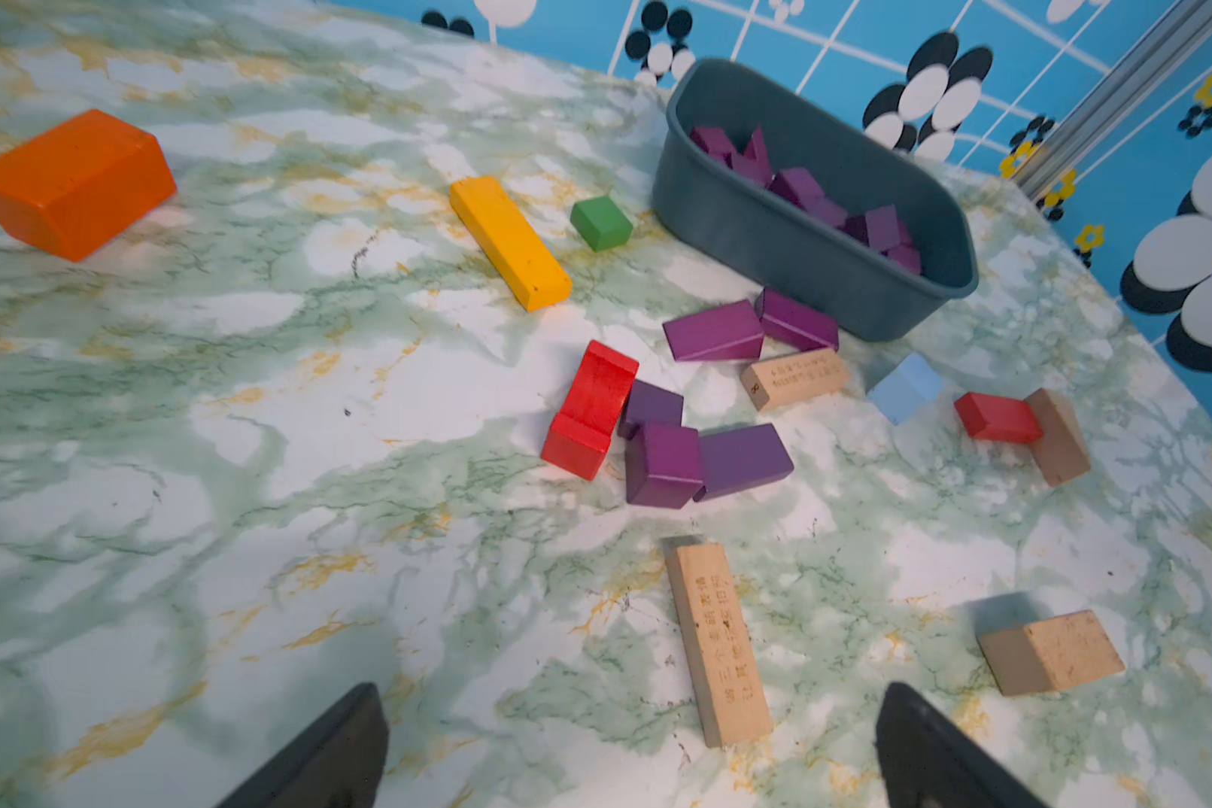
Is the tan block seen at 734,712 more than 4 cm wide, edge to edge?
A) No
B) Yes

A)

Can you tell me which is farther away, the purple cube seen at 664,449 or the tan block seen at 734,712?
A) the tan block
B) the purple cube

B)

